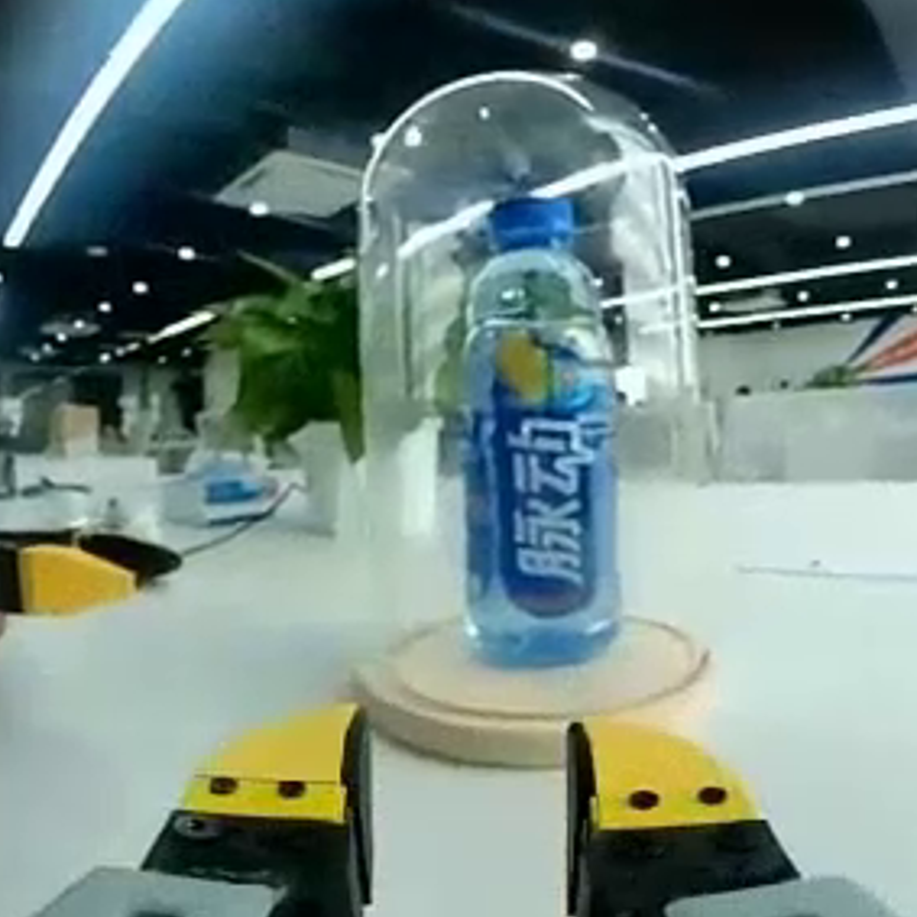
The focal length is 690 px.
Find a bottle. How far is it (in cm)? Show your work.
Location: (542, 383)
Edge pixels: (467, 433), (613, 431)
Span in pixels = sqrt((613 - 467)^2 + (433 - 431)^2) = 146 px
Physical span: about 6.2 cm
Depth = focal length * physical span / span in pixels = 690 * 6.2 / 146 = 29.3 cm
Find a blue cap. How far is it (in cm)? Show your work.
Location: (526, 221)
Edge pixels: (490, 223), (571, 223)
Span in pixels = 571 - 490 = 81 px
Physical span: about 3.6 cm
Depth = focal length * physical span / span in pixels = 690 * 3.6 / 81 = 30.7 cm
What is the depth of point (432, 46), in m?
3.15
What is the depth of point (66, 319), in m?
4.78
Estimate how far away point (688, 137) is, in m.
3.86
